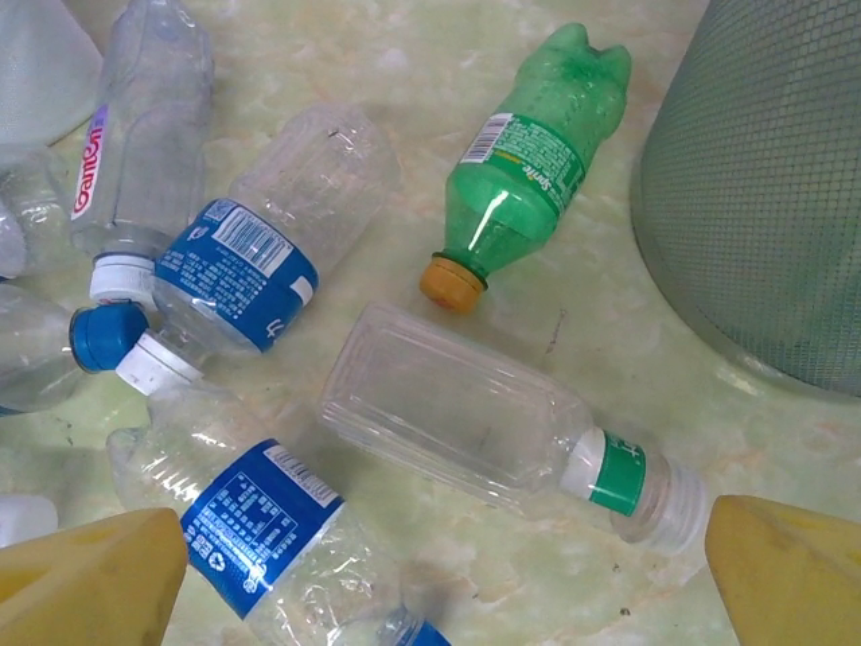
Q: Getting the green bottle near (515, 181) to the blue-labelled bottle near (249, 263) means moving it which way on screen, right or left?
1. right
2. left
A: 2
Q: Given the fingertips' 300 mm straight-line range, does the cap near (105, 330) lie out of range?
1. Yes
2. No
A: 2
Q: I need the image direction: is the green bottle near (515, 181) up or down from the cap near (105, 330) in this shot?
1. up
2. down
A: 1
